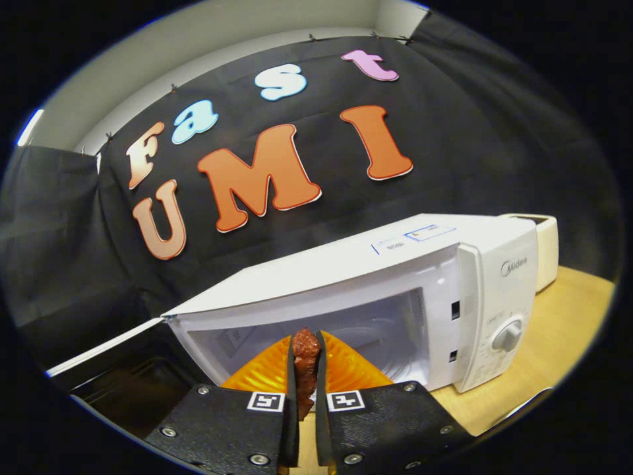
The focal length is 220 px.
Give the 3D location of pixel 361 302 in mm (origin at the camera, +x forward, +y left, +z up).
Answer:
(166, -39, -62)

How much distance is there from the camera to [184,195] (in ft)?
2.026

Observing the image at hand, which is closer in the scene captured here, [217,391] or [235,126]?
[217,391]

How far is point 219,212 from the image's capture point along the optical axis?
0.618 m

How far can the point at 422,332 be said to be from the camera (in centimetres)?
18.6

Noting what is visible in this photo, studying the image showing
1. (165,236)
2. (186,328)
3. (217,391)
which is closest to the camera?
(217,391)

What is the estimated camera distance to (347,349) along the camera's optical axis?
110mm

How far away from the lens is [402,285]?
0.524 feet

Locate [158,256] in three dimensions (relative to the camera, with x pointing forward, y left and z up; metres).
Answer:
(0.645, 0.619, -0.080)

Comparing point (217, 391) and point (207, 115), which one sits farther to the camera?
point (207, 115)

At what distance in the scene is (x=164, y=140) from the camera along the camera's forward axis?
0.592 m

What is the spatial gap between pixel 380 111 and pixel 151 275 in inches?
44.17

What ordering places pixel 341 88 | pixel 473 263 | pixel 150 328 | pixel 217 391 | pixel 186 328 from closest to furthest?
1. pixel 217 391
2. pixel 473 263
3. pixel 150 328
4. pixel 186 328
5. pixel 341 88

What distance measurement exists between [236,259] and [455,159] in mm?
835

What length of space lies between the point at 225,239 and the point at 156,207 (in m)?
0.351

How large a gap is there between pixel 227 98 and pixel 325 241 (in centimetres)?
71.3

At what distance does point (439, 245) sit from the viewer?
6.45 inches

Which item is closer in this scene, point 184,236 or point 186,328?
point 186,328

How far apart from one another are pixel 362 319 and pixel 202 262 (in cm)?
55.5

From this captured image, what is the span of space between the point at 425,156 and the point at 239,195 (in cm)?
61.1

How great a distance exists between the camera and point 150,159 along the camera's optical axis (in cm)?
59.1

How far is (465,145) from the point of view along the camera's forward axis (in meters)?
0.532

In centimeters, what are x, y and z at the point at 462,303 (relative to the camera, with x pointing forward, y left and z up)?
(14.5, -13.3, -6.6)
